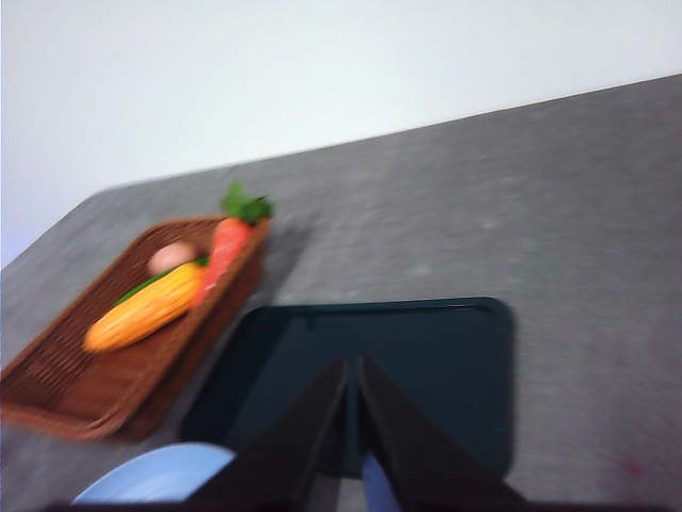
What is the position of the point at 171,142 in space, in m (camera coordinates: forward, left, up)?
(0.881, 0.326, 0.205)

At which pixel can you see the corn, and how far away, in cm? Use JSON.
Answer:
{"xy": [145, 309], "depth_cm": 49.5}

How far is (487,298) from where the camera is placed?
403mm

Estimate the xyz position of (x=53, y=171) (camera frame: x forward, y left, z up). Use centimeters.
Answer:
(101.8, 62.3, 17.6)

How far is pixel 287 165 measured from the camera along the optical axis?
796mm

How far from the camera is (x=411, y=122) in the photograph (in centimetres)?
72.7

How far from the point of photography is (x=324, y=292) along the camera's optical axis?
0.493 metres

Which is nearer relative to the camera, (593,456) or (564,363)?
(593,456)

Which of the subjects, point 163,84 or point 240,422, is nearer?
point 240,422

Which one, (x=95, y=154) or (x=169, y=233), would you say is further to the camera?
(x=95, y=154)

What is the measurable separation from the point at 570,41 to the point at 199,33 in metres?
0.521

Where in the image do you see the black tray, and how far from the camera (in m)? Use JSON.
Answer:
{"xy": [426, 363], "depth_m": 0.375}

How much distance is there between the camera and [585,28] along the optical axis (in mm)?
587

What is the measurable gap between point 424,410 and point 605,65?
0.514 metres

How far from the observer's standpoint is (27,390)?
18.15 inches

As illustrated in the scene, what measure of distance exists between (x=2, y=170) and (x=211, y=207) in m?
0.629

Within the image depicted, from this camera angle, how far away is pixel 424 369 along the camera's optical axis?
0.371 metres

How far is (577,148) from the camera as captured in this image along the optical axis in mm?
545

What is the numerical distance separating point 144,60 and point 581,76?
658 mm
